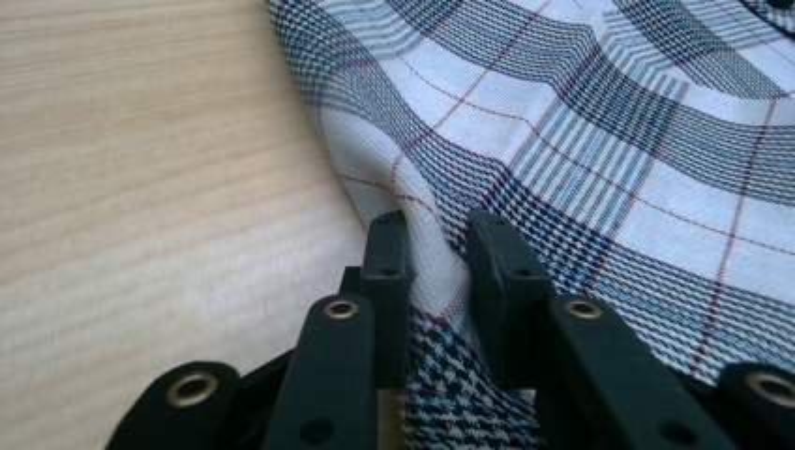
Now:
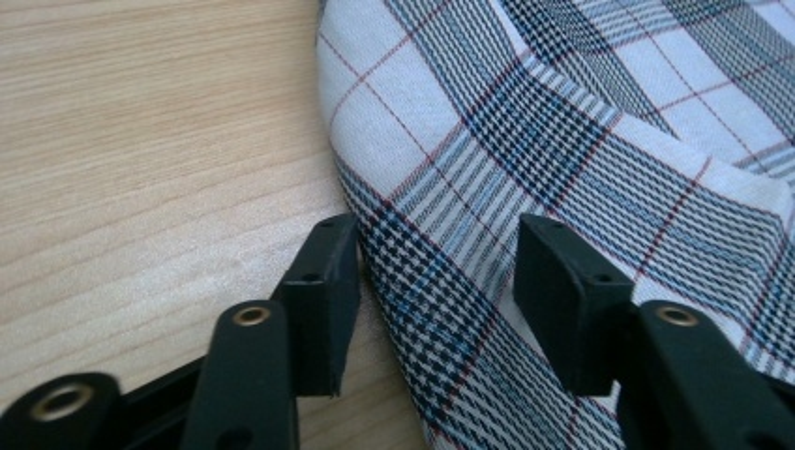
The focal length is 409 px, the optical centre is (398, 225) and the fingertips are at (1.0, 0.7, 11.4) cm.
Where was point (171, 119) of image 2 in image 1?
[141, 115]
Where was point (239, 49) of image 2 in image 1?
[210, 55]
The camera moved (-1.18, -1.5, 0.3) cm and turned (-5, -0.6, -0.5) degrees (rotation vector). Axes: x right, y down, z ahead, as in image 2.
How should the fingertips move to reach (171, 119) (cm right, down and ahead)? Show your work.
Match in image 1: (141, 115)
Lens distortion: small
With the camera's turn undone = (141, 115) rotated by (5, 0.6, 0.5) degrees = (141, 74)
Disparity in y = 74 - 119 = -45 px
Pixels from centre = 74 - 225 = -151 px
Depth = (focal length * move down - pixels from centre * move ahead) / disparity = (409 * (-1.5) - (-151) * 0.3) / (-45) = (-613.5 - (-45.3)) / (-45) = -568.2 / (-45) = 12.6 cm
Right of the camera = (x - centre x) * depth / focal length = (171 - 398) * 12.6 / 409 = -7.0 cm
Down from the camera = (y - centre y) * depth / focal length = (119 - 225) * 12.6 / 409 = -3.3 cm
From the fingertips = (right, down, depth) - fingertips = (-7.0, -3.3, 12.6) - (1.0, 0.7, 11.4) = (-8.0, -4.0, 1.2) cm
Between the fingers? no
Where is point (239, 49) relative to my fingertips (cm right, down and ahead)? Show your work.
Match in image 1: (210, 55)
Lens distortion: small
With the camera's turn undone = (210, 55) rotated by (5, 0.6, 0.5) degrees = (209, 11)
Disparity in y = 11 - 49 = -38 px
Pixels from centre = 11 - 225 = -214 px
Depth = (focal length * move down - pixels from centre * move ahead) / disparity = (409 * (-1.5) - (-214) * 0.3) / (-38) = (-613.5 - (-64.2)) / (-38) = -549.3 / (-38) = 14.5 cm
Right of the camera = (x - centre x) * depth / focal length = (239 - 398) * 14.5 / 409 = -5.6 cm
Down from the camera = (y - centre y) * depth / focal length = (49 - 225) * 14.5 / 409 = -6.2 cm
From the fingertips = (right, down, depth) - fingertips = (-5.6, -6.2, 14.5) - (1.0, 0.7, 11.4) = (-6.6, -6.9, 3.1) cm
Between the fingers? no
